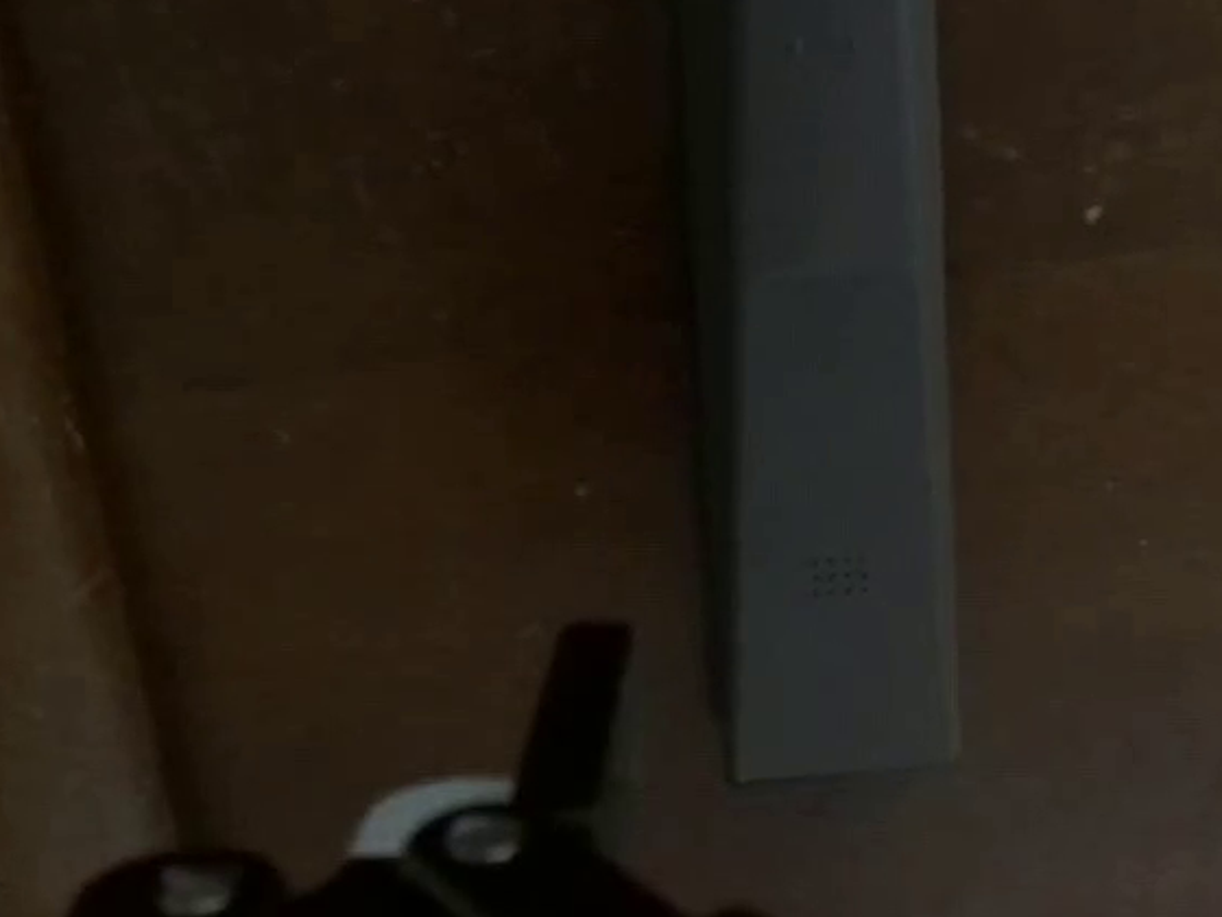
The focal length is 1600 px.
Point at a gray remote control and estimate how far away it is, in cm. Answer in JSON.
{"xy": [839, 330], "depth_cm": 28.3}
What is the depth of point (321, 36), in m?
0.282
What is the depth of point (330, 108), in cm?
28.5
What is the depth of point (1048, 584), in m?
0.319
